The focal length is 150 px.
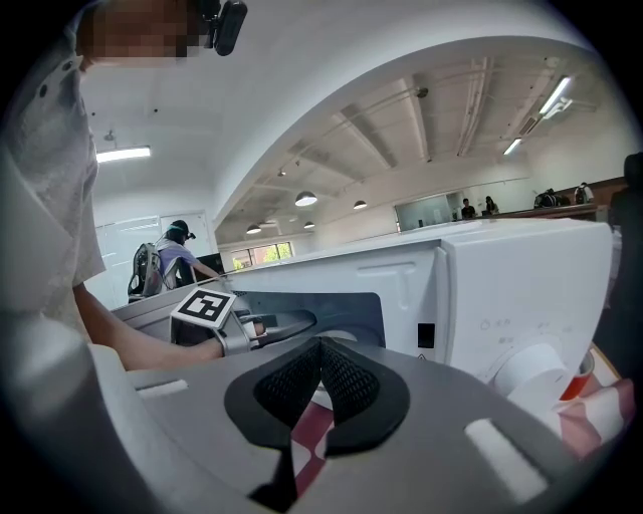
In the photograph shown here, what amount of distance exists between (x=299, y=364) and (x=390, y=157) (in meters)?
5.119

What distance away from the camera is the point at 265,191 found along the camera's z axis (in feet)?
12.218

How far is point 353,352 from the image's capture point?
0.264 feet

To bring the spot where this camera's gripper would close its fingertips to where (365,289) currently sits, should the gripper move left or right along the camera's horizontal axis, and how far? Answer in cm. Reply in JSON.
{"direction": "right", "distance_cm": 3.7}

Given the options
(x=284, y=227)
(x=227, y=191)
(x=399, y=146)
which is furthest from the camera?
(x=284, y=227)

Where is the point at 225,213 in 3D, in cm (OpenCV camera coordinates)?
(-185.4, -86.5, 252.9)

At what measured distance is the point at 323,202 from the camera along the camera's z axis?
5162 millimetres

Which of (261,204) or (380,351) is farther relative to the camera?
(261,204)

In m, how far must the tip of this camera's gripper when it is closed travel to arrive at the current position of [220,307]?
0.129

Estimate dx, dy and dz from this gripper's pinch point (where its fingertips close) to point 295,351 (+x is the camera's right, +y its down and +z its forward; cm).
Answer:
(-1.0, 0.3, -2.4)

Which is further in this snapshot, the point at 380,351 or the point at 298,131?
the point at 298,131

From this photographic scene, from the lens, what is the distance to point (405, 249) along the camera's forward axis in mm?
85

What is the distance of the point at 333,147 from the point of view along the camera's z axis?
10.037 ft

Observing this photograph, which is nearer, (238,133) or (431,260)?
(431,260)

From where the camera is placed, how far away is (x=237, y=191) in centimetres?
194.0

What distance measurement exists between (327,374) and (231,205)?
288.7 cm

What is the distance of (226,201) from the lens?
6.997ft

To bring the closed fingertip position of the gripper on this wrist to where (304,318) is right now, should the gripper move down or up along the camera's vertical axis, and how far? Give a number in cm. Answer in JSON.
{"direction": "down", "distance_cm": 3.3}

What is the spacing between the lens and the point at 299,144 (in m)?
2.618

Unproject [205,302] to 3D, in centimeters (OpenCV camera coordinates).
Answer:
(-14.7, 5.4, 15.8)

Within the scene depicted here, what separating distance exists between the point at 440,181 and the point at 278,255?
18.013ft

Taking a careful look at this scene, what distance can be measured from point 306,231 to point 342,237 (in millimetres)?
1225

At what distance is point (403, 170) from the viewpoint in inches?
158.91

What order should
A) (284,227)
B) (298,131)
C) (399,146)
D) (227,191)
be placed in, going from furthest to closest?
(284,227), (399,146), (227,191), (298,131)

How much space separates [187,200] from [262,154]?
223.4 cm

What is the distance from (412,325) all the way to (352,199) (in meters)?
5.497

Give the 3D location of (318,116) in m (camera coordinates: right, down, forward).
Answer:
(-0.039, -1.215, 1.021)
